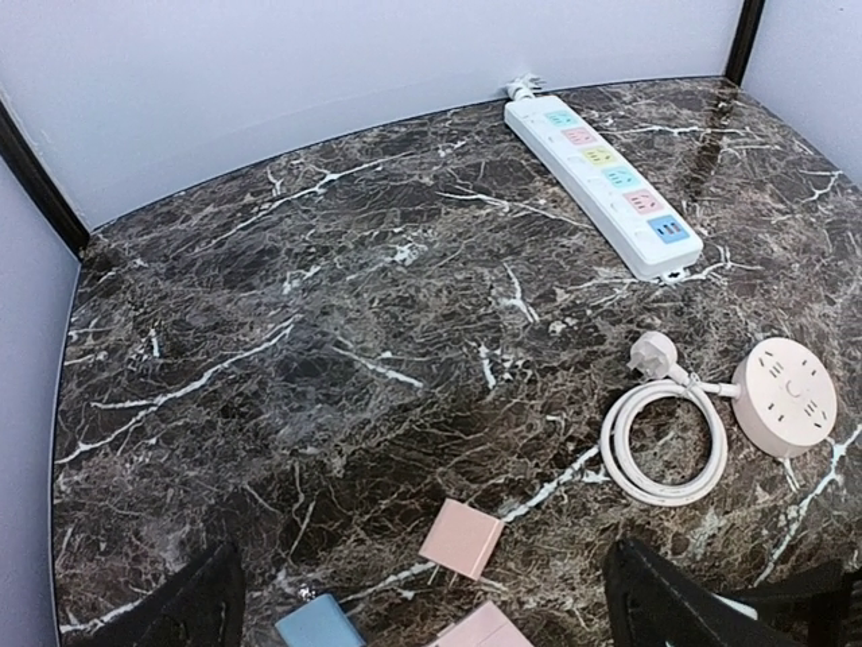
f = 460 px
Give the power strip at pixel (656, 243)'s location relative to the fingertip point as (x, y, z) in m; axes follow the camera with x right, y forward, z up. 0.216, 0.293, 0.130
With axes x right, y forward, z up, give the vector in m that goes from the camera to the plug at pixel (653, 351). 0.178, 0.322, -0.020
